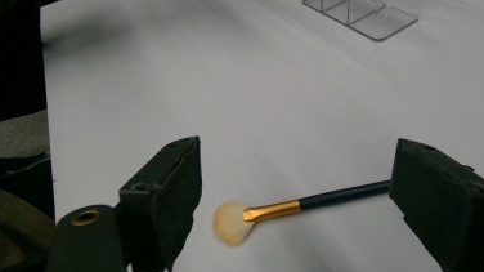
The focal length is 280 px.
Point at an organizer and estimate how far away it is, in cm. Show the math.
Pixel: (373, 4)
Edge pixels: (314, 9), (421, 9)
Apparent size = 421 − 314 = 107 px
Actual size ≈ 10.9 cm
Depth = focal length × actual size ÷ apparent size = 280 × 10.9 ÷ 107 = 28.5 cm
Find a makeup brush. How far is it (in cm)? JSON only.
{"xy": [237, 215], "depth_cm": 17.6}
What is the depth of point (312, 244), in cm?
16.0
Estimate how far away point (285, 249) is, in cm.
16.1
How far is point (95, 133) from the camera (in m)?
0.255
